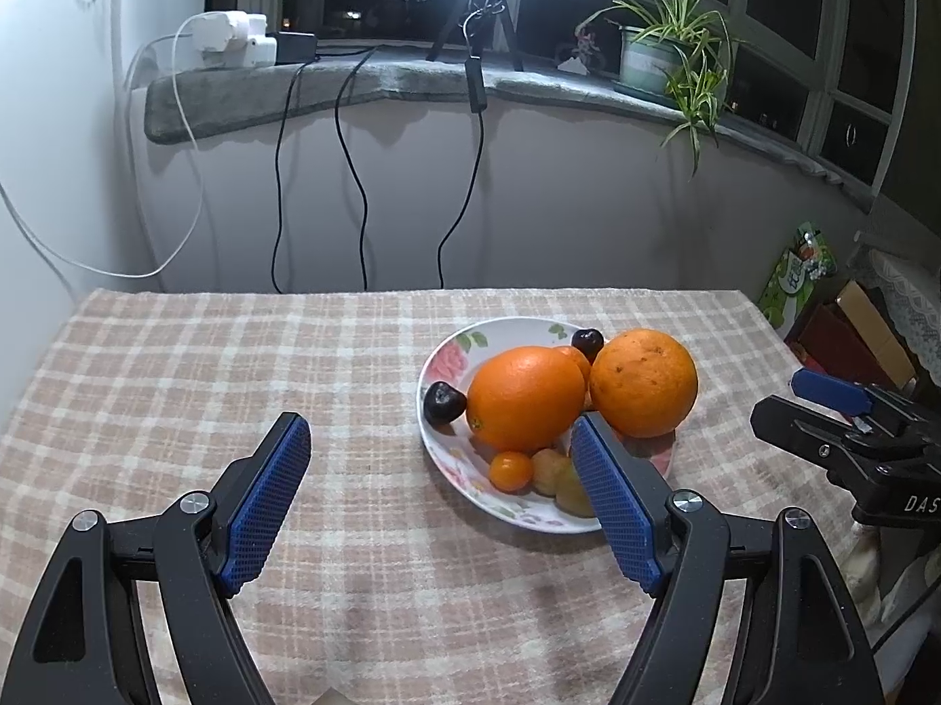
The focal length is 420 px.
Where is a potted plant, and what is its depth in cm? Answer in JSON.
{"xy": [669, 56], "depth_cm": 47.1}
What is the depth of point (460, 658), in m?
0.152
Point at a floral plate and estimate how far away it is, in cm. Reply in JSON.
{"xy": [454, 363], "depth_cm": 29.1}
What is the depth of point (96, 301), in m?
0.327
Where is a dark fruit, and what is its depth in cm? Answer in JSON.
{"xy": [443, 402], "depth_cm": 23.5}
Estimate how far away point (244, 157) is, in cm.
45.5
